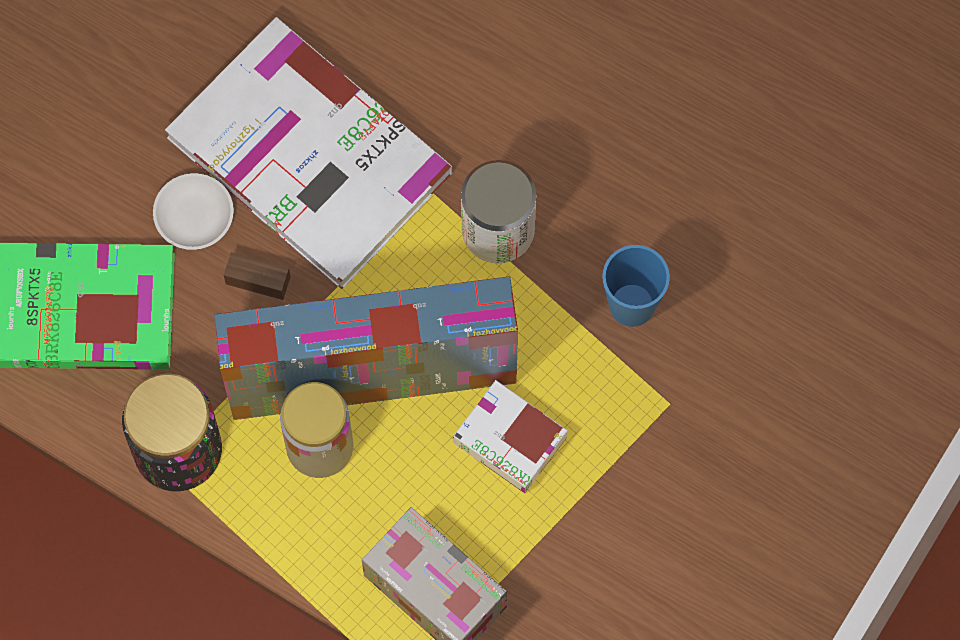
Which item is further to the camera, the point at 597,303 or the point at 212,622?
the point at 212,622

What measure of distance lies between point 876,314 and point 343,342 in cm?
56.5

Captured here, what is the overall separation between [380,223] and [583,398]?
0.885 feet

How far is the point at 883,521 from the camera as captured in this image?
11.019ft

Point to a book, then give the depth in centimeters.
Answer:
(309, 152), 344.4 centimeters

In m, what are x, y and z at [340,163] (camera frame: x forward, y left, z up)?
(3.440, 0.141, 0.158)

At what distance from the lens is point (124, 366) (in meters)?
3.396

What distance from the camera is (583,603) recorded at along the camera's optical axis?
131.29 inches

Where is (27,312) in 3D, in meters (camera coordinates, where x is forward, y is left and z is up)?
(3.395, 0.451, 0.007)

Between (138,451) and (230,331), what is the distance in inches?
5.91

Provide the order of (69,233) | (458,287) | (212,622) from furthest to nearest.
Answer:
1. (212,622)
2. (69,233)
3. (458,287)

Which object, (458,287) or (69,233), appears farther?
(69,233)

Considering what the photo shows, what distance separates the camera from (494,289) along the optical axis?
3.237m

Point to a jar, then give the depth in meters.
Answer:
(316, 430), 3.252 meters

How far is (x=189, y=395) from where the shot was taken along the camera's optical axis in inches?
128.17

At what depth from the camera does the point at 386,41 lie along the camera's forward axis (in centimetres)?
350.8

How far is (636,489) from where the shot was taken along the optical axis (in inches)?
132.61

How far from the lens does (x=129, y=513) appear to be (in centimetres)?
413.8

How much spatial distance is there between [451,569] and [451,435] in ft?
0.555
